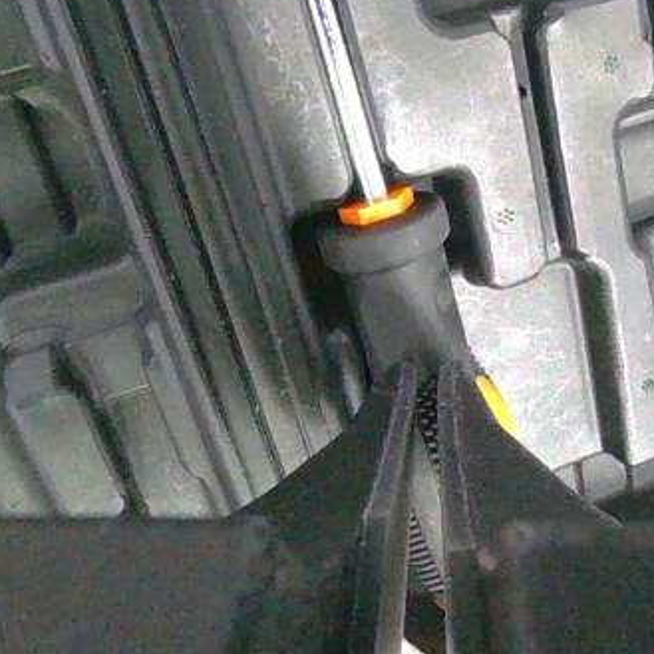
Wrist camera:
- gripper axis vs the screwdriver near (386, 243): inside 1.8 cm?
- No.
- Quick check: fingertips to the screwdriver near (386, 243), along the approach axis, how far (centimetres)?
- Around 0.5 cm.
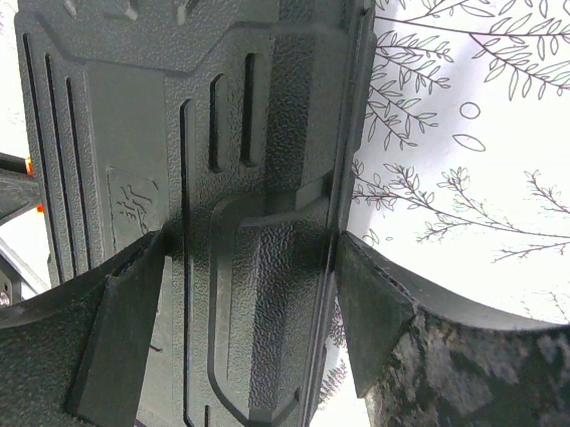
- gripper axis vs the black case near (195, 74): inside 4 cm?
- No.
- Quick check: fingertips to the black case near (195, 74), along the approach axis, how far (centimetres)?
- Around 1.6 cm.
